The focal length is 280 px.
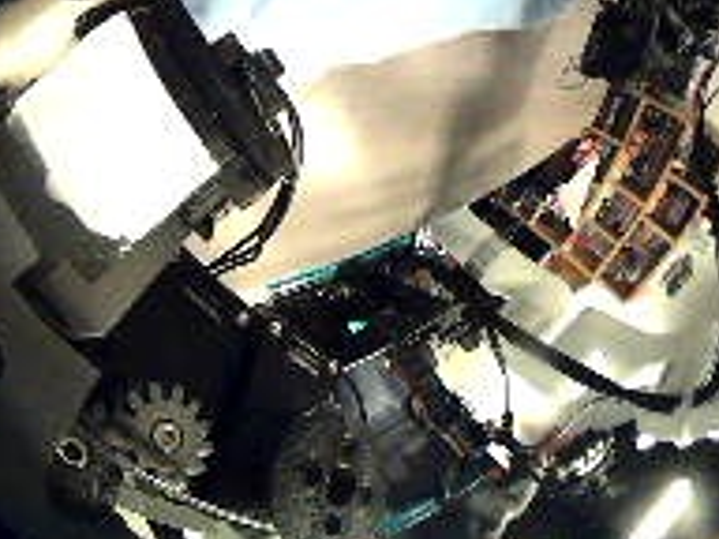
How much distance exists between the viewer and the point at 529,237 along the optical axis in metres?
2.444

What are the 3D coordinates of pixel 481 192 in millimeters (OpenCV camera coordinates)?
(208, -116, 453)

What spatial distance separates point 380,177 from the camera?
28.7cm

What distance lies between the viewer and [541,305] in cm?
45.5

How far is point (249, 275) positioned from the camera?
0.305 metres

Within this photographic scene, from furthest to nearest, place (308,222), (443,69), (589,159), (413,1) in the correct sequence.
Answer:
1. (589,159)
2. (308,222)
3. (443,69)
4. (413,1)

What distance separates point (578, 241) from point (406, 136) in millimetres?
2681

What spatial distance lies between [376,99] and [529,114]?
31.7 cm

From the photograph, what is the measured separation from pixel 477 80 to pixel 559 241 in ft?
8.403

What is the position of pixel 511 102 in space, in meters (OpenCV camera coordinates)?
(0.216, -0.206, 0.314)

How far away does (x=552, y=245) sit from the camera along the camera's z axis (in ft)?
7.474

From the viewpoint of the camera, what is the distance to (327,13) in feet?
0.399

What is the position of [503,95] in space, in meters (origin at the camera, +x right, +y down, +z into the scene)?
(0.193, -0.204, 0.292)

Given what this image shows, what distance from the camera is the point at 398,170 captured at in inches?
11.54

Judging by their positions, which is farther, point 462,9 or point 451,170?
point 451,170

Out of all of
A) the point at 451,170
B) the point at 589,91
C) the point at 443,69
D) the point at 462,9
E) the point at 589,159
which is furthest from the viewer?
the point at 589,159

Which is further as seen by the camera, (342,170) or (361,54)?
(342,170)

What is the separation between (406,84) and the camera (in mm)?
208

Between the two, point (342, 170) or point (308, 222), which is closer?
point (342, 170)

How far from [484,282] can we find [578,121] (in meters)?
0.472

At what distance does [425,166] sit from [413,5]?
18.7 cm

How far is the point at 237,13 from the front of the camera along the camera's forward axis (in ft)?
0.325

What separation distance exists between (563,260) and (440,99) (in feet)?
9.249
